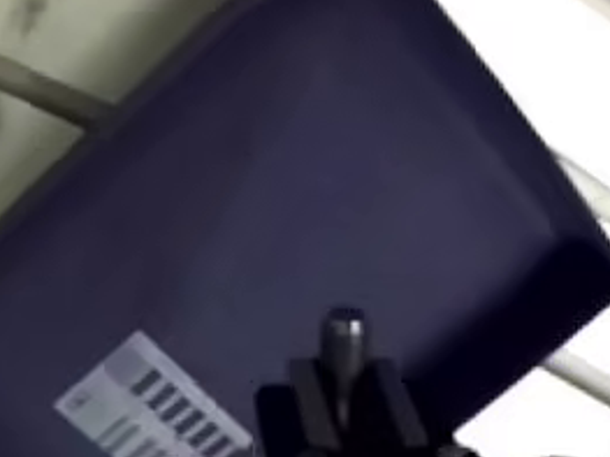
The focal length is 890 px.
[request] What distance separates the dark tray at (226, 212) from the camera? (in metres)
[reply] That's 0.239 metres.
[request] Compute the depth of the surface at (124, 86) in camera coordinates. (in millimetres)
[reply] 229 millimetres from the camera.
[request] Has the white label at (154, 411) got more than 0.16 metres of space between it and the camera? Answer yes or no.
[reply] Yes
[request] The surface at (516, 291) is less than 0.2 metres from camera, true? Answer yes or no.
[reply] No
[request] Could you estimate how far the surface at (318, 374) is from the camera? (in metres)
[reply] The camera is 0.169 metres from the surface at (318, 374).
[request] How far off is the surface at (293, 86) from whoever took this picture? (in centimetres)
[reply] Roughly 23.1 centimetres from the viewpoint.
